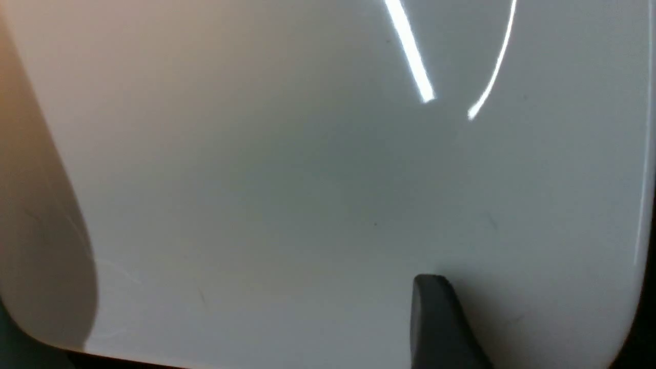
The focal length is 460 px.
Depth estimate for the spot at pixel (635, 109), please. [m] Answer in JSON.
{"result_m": 0.101}

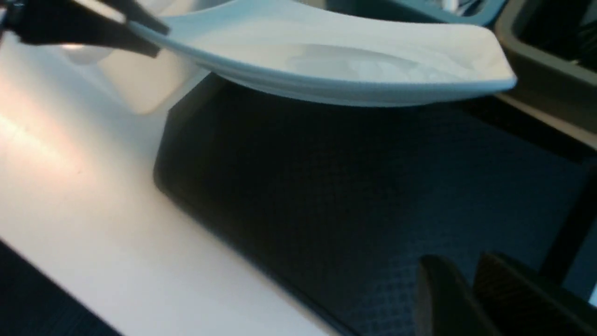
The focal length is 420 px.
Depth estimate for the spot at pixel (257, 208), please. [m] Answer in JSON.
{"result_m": 0.441}

